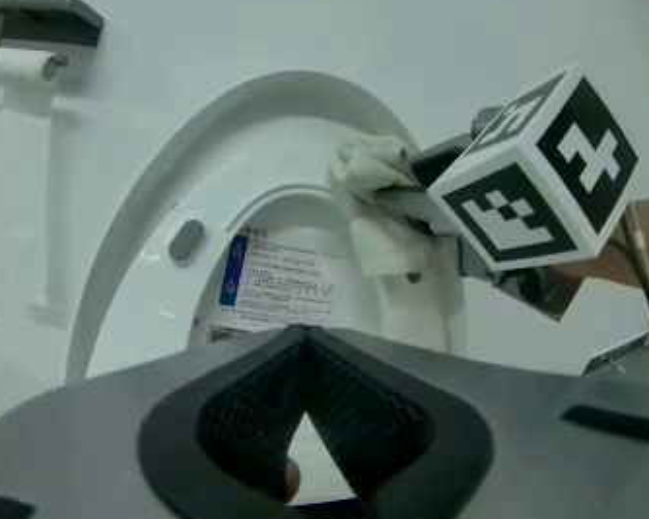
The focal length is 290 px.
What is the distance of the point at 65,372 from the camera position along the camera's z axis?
0.200 m

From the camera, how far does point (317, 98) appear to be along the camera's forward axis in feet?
0.960

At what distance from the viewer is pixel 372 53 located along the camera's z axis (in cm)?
40.4

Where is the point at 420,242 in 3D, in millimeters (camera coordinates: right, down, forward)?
(94, -15, 284)

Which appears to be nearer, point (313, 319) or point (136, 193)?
point (136, 193)

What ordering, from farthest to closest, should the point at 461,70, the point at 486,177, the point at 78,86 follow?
the point at 461,70, the point at 78,86, the point at 486,177

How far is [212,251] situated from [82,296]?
0.119 meters

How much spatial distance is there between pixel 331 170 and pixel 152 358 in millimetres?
241

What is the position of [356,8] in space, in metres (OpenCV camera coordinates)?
(0.061, -0.403, 0.368)

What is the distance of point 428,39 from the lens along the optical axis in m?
0.415

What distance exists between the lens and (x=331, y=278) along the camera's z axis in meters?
0.349

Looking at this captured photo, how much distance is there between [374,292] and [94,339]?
11.83 inches

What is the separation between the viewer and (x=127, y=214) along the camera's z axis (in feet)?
0.728

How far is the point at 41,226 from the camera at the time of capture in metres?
0.341

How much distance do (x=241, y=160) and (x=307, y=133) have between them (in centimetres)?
9.3

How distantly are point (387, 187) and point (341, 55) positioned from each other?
0.298 metres

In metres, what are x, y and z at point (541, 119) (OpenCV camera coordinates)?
(0.086, -0.049, 0.092)

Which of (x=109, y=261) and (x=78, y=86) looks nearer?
(x=109, y=261)

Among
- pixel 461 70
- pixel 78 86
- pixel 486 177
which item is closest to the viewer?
pixel 486 177

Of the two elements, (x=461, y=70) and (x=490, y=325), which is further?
(x=490, y=325)

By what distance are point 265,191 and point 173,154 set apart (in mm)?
94

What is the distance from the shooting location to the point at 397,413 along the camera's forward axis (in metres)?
0.076

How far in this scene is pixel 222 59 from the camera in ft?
1.169
